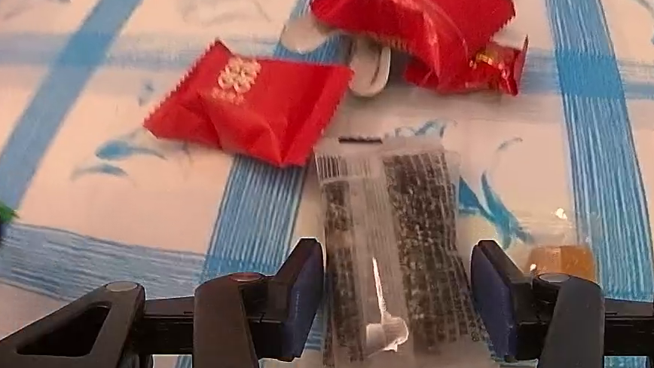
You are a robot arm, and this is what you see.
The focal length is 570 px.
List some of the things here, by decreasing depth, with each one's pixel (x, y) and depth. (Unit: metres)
1. red candy packet: [498, 67]; 0.211 m
2. red candy packet: [273, 111]; 0.191 m
3. orange candy: [575, 260]; 0.163 m

